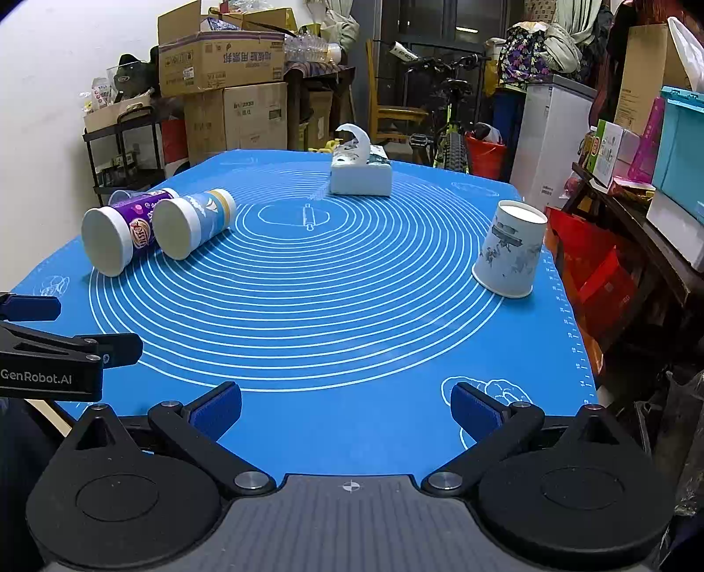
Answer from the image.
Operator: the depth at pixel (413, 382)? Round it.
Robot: Roughly 8 inches.
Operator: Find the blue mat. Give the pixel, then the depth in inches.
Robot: (352, 317), 10 inches
